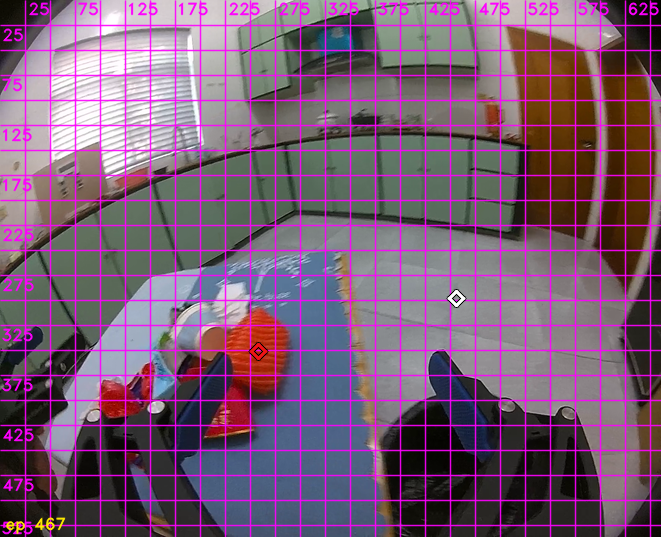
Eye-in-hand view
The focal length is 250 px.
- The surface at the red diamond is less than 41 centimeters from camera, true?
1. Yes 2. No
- 1. Yes
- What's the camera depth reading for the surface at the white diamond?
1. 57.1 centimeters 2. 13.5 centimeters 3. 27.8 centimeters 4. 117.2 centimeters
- 4. 117.2 centimeters
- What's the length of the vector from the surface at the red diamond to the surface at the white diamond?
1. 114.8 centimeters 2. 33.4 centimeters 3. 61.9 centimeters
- 1. 114.8 centimeters
